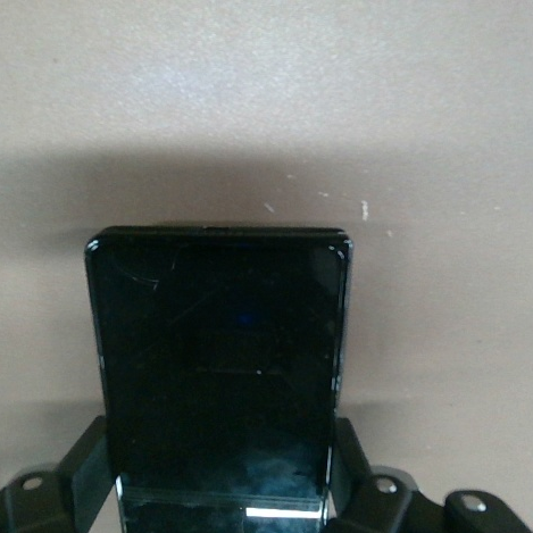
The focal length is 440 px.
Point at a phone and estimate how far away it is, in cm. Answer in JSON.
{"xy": [218, 321], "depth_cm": 12.3}
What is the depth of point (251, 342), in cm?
12.5
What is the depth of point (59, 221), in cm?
13.0
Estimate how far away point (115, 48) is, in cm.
11.8
